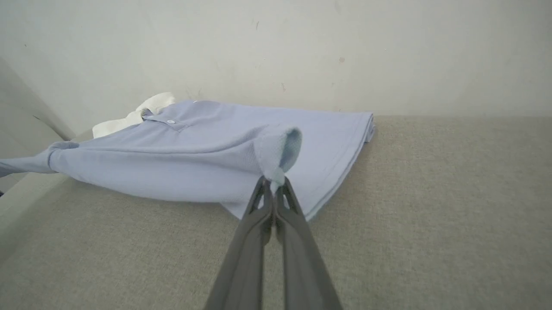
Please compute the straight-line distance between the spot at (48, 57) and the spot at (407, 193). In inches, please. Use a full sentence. A string stretched from the spot at (48, 57) to the spot at (407, 193) would measure 36.8 inches.
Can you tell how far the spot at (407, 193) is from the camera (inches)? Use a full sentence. The camera sees the spot at (407, 193) at a depth of 8.6 inches.
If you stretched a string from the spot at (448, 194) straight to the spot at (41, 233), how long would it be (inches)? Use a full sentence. The distance separating the spot at (448, 194) and the spot at (41, 233) is roughly 19.2 inches.
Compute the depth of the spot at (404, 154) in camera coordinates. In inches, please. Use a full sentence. Looking through the camera, the spot at (404, 154) is about 10.5 inches away.
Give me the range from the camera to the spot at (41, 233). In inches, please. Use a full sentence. In camera coordinates, the spot at (41, 233) has a depth of 10.3 inches.
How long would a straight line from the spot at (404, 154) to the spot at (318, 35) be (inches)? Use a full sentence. The direct distance between the spot at (404, 154) and the spot at (318, 35) works out to 10.7 inches.
